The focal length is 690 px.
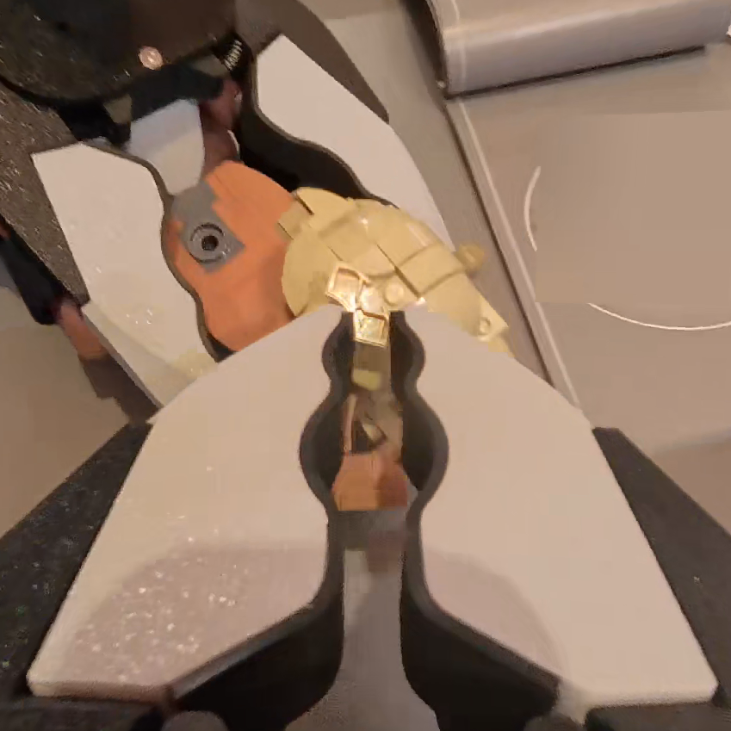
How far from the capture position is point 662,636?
0.224 ft

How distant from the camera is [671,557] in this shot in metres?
0.077

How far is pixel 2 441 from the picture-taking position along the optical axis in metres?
0.255

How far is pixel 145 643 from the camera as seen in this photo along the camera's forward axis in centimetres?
6.7

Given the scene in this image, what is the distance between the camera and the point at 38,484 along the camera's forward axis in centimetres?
24.5

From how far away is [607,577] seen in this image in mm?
74

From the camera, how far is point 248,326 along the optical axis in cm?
19.0
